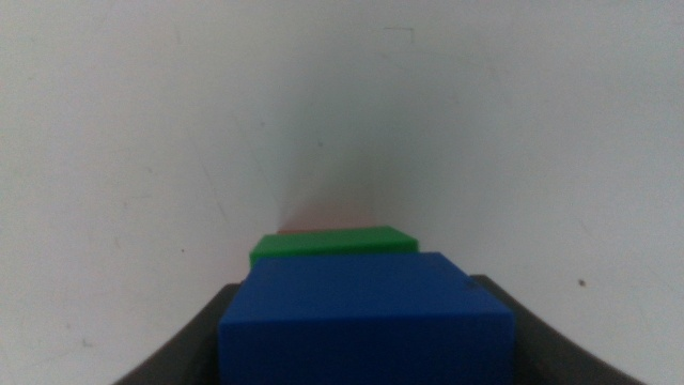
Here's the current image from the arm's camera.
- lens-to-blue cube at column 363, row 320 distance: 4 inches
- range offset the green cube at column 333, row 245 behind the point at column 476, row 286: 4 inches
- viewer distance to the point at column 188, row 48: 9 inches
- farther from viewpoint the point at column 221, row 365 vs the point at column 441, row 222: the point at column 441, row 222
- the point at column 476, row 286 to the green cube at column 333, row 245 straight line: 4 inches
- the point at column 276, row 208 depth value: 9 inches
- the point at column 568, row 187 camera range: 10 inches
- the point at column 569, row 348 depth: 3 inches
